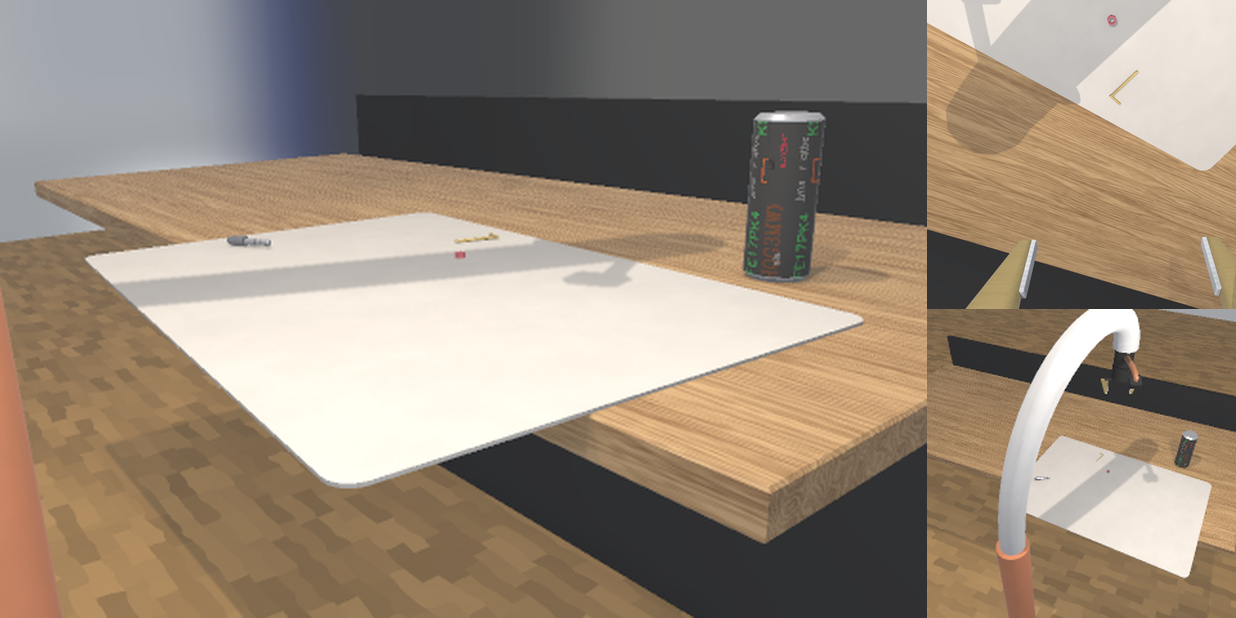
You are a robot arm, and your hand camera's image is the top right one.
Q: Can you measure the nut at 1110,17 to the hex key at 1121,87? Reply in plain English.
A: They're about 86mm apart.
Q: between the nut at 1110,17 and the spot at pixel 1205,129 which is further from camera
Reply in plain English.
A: Farther: the spot at pixel 1205,129
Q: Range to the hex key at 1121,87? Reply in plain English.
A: The depth is 411mm.
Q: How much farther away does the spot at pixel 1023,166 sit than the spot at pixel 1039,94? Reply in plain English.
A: The spot at pixel 1023,166 is farther by 74mm.
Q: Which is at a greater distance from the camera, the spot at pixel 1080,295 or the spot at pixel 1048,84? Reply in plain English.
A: Probably the spot at pixel 1080,295.
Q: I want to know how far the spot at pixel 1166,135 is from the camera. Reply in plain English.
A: It's roughly 453mm from the lens.
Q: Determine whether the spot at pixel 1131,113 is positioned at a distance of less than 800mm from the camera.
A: yes
